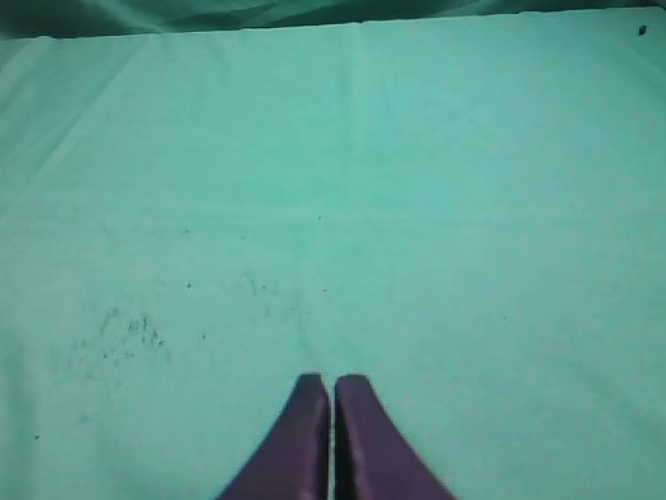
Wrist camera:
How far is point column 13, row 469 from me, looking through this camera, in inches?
Somewhere near 10.8 in.

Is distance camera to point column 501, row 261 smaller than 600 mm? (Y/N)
Y

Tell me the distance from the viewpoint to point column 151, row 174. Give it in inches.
That's 18.2 in.

